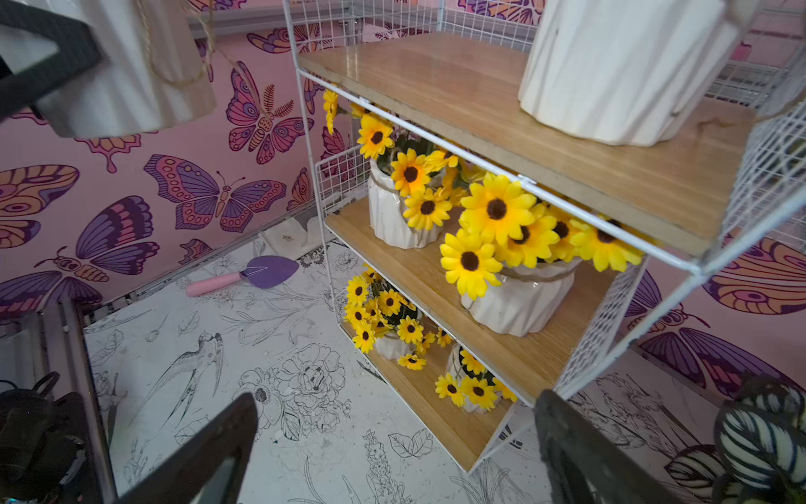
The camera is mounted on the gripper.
how much further forward from fingertips to the sunflower pot near (516, 307)
Options: 361 mm | 207 mm | 118 mm | 632 mm
118 mm
Where does the sunflower pot near (516, 307) sit laterally compared with the fingertips?
Options: right by 93 mm | left by 93 mm
right by 93 mm
